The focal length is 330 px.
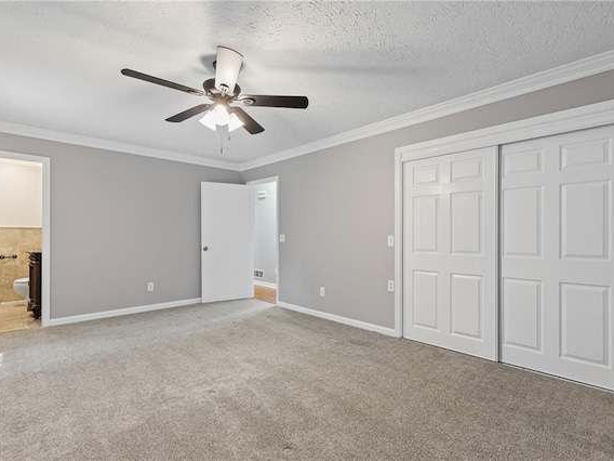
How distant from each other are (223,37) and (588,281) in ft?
10.4

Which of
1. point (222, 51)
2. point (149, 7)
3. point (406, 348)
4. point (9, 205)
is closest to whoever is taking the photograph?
point (149, 7)

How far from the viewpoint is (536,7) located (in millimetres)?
1870

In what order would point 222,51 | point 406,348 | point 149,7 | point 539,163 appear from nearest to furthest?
1. point 149,7
2. point 222,51
3. point 539,163
4. point 406,348

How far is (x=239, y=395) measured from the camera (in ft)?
7.83

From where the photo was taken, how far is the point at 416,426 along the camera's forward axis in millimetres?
2000

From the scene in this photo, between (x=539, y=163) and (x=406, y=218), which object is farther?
(x=406, y=218)

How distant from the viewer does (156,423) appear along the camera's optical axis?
2036 mm

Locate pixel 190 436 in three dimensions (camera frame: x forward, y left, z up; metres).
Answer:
(1.91, 0.67, -1.18)

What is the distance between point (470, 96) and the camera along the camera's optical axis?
10.1 feet

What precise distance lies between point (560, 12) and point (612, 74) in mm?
895

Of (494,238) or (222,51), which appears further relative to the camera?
(494,238)

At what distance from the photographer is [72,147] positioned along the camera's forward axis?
4322 millimetres

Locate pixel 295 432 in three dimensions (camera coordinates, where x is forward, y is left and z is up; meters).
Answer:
(1.95, 0.07, -1.18)

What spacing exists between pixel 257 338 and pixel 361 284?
4.56 feet

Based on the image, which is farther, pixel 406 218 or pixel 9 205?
pixel 9 205

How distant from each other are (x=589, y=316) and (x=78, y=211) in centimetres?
553

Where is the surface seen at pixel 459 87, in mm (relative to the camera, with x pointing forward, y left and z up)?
(2900, -1337, 1252)

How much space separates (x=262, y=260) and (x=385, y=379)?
5.04m

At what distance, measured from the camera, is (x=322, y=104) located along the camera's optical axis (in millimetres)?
3265

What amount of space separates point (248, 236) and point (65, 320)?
9.24 ft

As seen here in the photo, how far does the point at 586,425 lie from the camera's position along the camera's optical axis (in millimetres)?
1999

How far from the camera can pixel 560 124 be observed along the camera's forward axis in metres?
2.62
